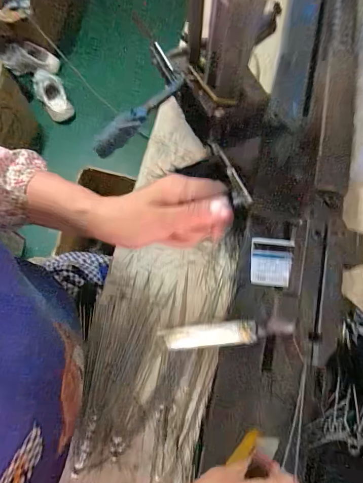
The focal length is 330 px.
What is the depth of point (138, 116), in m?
0.40
